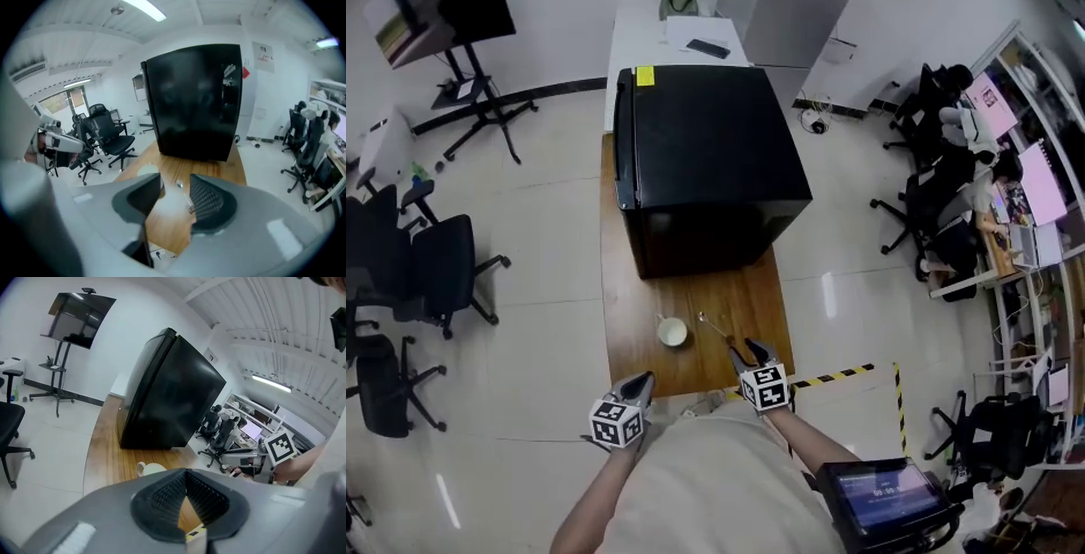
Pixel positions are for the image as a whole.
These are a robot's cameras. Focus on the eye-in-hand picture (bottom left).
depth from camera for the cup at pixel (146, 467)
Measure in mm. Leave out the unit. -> 266
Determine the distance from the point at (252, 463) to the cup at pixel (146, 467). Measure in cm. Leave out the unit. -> 29.9
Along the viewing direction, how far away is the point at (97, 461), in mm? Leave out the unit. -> 278
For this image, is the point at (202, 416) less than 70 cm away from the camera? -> yes
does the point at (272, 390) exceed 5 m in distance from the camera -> no
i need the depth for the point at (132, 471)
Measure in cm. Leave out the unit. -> 32.0
